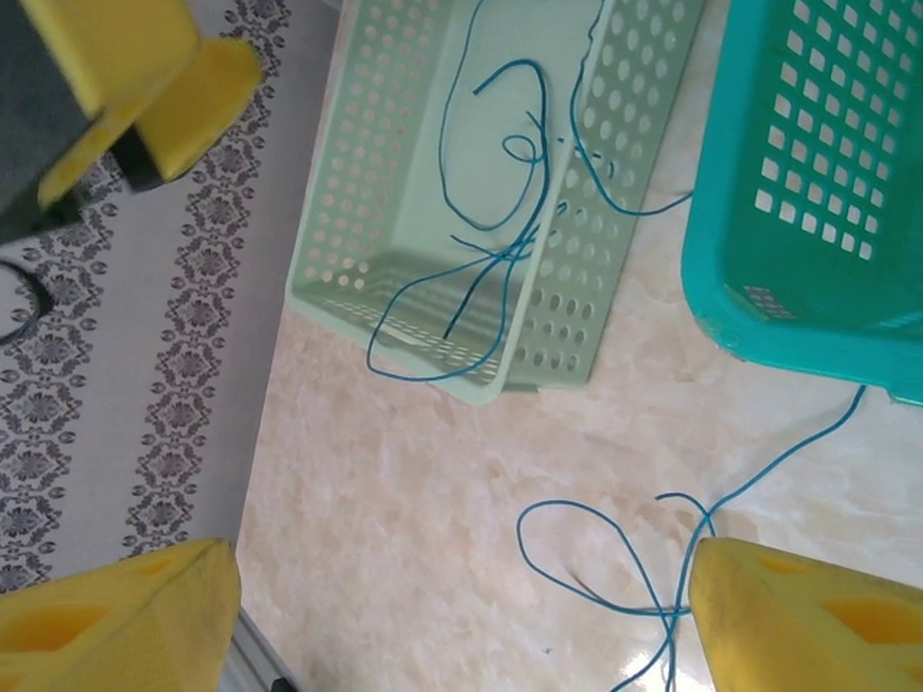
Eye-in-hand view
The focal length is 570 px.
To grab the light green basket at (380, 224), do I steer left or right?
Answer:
Left.
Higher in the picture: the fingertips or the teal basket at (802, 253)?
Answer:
The teal basket at (802, 253).
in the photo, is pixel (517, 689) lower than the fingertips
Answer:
Yes.
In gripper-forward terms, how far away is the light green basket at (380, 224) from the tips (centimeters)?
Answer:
41.1 cm.
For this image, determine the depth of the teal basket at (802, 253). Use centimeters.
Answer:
19.7 cm.
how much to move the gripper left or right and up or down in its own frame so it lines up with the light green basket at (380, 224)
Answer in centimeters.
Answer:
6.8 cm left and 3.9 cm down.
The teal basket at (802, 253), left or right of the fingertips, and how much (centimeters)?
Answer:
11.9 cm right.
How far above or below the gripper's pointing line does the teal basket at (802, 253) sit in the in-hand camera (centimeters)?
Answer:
1.8 cm up.
